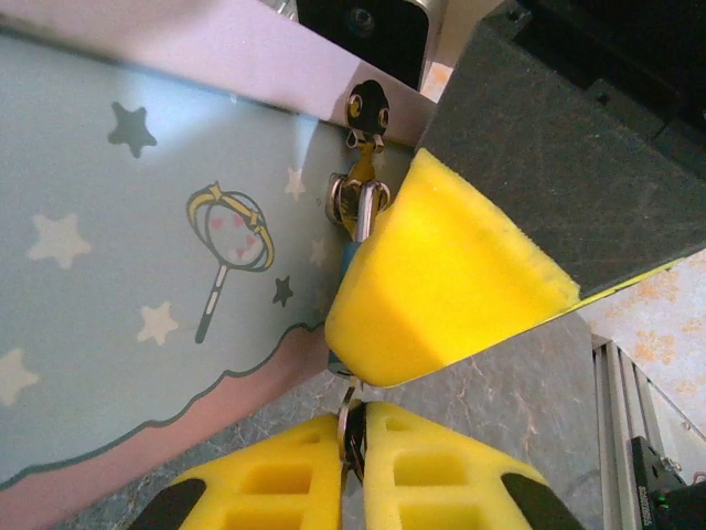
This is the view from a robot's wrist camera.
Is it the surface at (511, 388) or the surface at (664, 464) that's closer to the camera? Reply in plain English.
The surface at (511, 388) is in front.
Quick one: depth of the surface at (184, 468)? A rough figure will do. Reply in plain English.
16 cm.
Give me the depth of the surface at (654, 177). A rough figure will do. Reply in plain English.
It's roughly 6 cm from the lens.
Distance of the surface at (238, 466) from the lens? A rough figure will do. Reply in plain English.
It's 7 cm away.
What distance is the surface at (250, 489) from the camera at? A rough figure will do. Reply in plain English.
The depth is 7 cm.
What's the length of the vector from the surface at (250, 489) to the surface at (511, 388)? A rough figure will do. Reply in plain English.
Approximately 33 cm.
